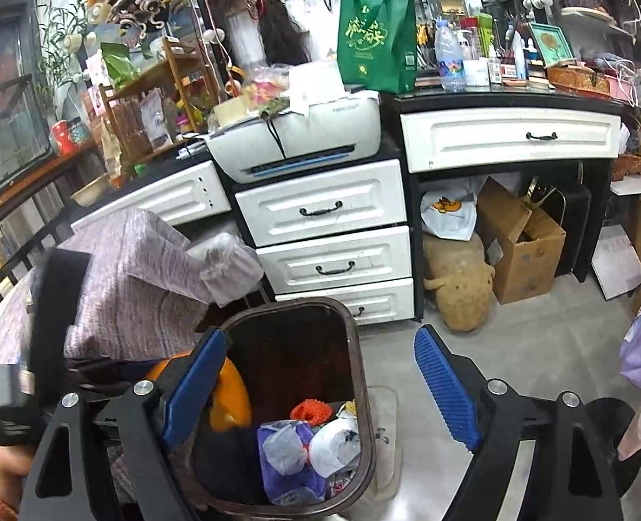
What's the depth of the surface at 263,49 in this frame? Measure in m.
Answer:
~0.798 m
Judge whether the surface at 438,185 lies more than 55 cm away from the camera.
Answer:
Yep
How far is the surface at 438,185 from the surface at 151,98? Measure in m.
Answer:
~1.093 m
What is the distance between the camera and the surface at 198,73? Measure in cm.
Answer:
~80.4 cm
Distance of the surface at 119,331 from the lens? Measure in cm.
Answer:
~25.3 cm
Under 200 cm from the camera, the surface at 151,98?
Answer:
Yep
